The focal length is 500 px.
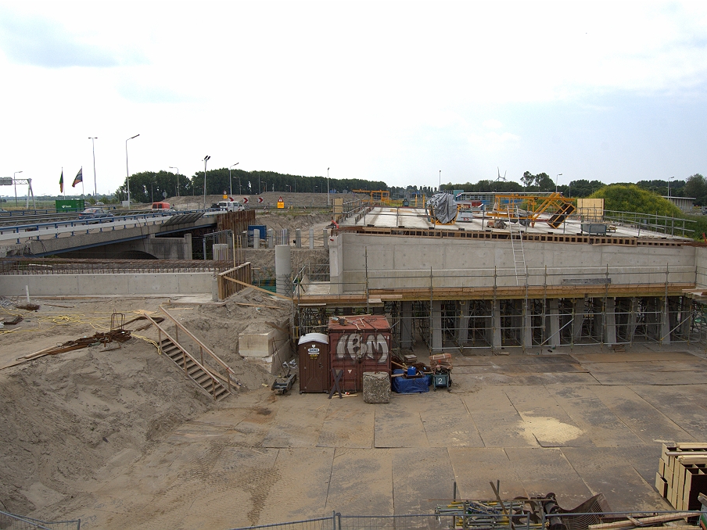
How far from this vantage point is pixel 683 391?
1763 cm

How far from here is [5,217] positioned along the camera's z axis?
3739 centimetres

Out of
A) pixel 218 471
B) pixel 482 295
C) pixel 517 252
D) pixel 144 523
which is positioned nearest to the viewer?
pixel 144 523

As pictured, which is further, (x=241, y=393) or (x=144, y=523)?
(x=241, y=393)

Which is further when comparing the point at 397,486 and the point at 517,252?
the point at 517,252

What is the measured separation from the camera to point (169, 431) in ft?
46.2

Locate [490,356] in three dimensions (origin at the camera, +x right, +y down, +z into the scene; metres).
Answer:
(6.21, 4.16, 22.54)

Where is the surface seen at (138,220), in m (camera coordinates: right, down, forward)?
(-16.11, -3.30, 37.59)

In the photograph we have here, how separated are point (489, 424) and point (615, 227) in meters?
23.0

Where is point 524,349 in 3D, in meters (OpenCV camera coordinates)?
(7.94, 3.91, 23.13)

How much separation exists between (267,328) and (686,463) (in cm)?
1376

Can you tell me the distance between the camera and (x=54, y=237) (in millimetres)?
29826

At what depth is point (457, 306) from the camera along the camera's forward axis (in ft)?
83.4

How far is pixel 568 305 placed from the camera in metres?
25.5

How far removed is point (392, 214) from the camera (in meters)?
40.9

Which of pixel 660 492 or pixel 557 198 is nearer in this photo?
pixel 660 492

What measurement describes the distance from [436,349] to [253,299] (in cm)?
881

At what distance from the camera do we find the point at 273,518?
34.1 feet

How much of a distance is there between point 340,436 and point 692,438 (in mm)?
9873

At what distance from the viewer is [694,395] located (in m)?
17.2

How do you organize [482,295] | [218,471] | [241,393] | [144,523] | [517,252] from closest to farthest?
[144,523], [218,471], [241,393], [482,295], [517,252]

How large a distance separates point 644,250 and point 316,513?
2372 centimetres

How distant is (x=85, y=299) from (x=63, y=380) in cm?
955
